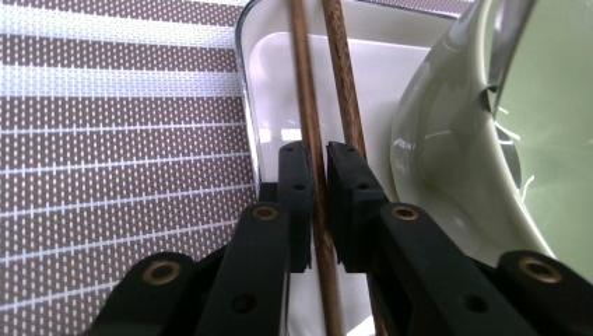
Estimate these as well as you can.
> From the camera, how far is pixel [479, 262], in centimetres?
6.5 cm
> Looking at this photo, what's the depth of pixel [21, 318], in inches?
3.2 in
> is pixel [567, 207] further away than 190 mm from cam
No
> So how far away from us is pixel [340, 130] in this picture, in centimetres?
13.5 cm
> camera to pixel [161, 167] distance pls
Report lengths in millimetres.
106 mm
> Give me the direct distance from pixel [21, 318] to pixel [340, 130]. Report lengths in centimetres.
12.2 cm
